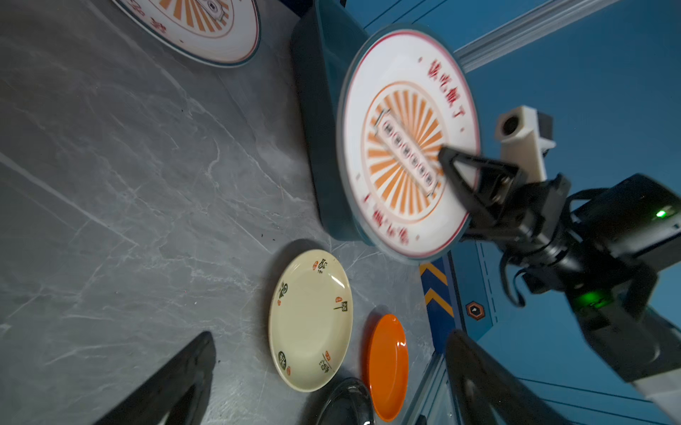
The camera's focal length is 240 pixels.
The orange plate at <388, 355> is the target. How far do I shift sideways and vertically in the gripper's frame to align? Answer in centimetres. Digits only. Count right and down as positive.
(11.1, 34.4)
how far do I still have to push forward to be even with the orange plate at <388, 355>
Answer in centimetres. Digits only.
22.2
